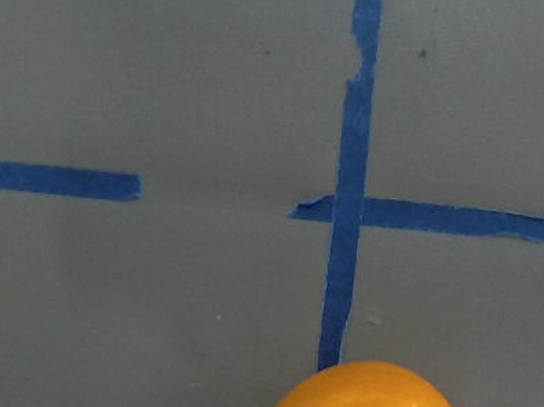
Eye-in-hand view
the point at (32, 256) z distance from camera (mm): 228
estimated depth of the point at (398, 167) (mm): 217
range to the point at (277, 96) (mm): 221
